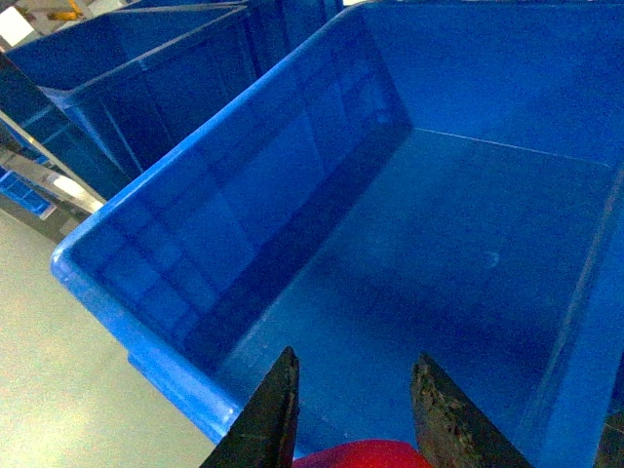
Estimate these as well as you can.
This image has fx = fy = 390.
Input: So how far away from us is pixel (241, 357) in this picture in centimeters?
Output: 36.7 centimetres
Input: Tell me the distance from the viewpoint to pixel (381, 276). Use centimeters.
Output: 39.5 centimetres
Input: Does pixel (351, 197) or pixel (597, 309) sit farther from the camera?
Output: pixel (351, 197)
